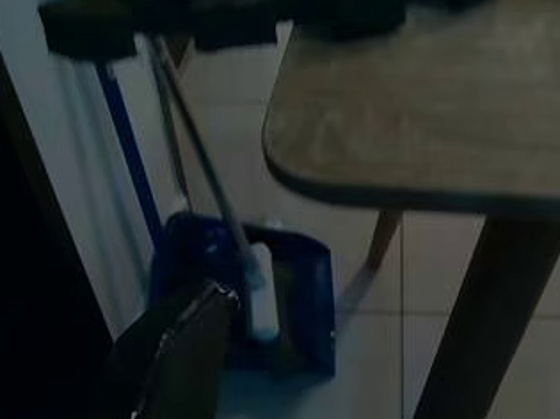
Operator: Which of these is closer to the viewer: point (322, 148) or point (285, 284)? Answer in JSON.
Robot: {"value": "point (322, 148)"}
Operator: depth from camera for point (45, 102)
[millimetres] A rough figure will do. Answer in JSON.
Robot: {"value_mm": 765}
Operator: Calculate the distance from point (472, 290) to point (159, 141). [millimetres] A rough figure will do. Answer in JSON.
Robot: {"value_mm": 743}
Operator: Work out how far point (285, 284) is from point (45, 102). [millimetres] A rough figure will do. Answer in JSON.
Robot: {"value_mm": 512}
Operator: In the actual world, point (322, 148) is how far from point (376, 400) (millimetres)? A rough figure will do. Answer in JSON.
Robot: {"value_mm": 824}
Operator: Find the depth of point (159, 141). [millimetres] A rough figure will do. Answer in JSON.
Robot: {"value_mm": 1094}
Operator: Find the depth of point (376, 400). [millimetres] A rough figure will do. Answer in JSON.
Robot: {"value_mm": 1021}
